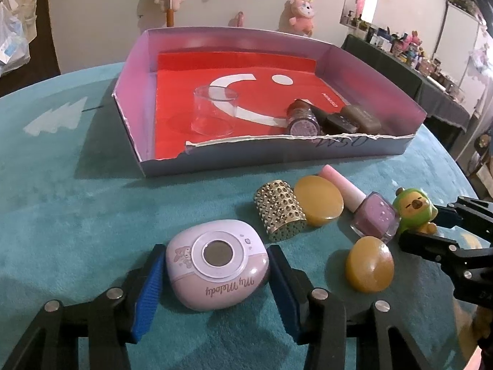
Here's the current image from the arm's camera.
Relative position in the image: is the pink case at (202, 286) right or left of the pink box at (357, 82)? left
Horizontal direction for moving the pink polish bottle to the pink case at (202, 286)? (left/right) left
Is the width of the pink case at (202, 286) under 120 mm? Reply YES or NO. YES
